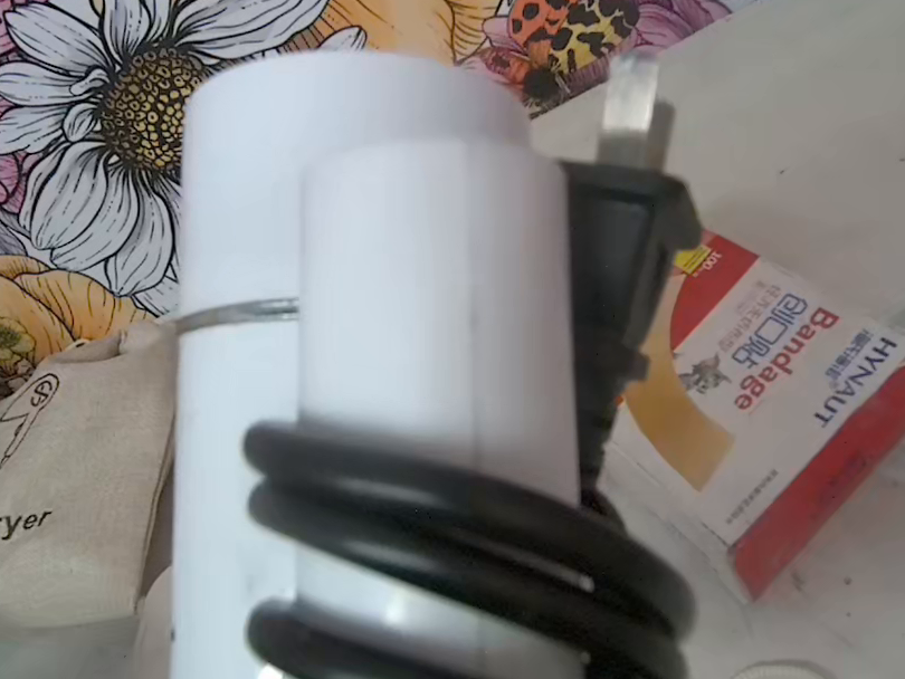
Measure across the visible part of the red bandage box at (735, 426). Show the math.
True span: about 10.1 cm
Edge pixels: (669, 516), (828, 303)
Apparent span = sqrt((828 - 669)^2 + (516 - 303)^2) = 266 px
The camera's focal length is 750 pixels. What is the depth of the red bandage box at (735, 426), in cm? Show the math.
Distance from the camera = focal length * true span / apparent span = 750 * 10.1 / 266 = 28.5 cm
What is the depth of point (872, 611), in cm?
26.9
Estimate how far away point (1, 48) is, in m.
0.520
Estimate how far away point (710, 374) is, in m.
0.306
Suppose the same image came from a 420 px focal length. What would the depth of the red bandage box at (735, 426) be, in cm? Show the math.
Distance from the camera = focal length * true span / apparent span = 420 * 10.1 / 266 = 15.9 cm
